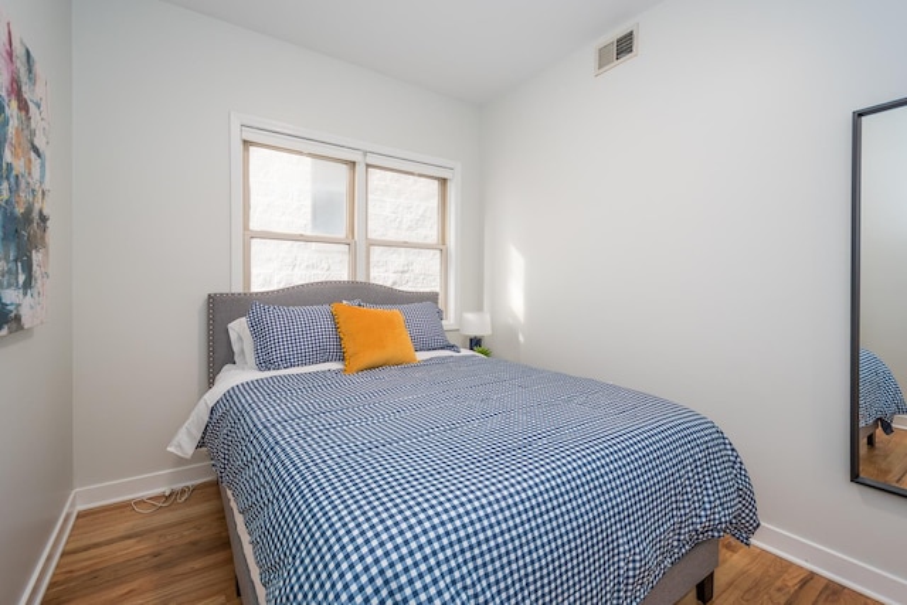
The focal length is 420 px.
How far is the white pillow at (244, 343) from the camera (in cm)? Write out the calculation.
Opposite edges: (239, 317), (252, 369)
Physical size: about 30.2 cm
Size in the image = sqrt((252 - 239)^2 + (369 - 317)^2) = 54 px
Depth = focal length * physical size / size in the image = 420 * 30.2 / 54 = 234.9 cm
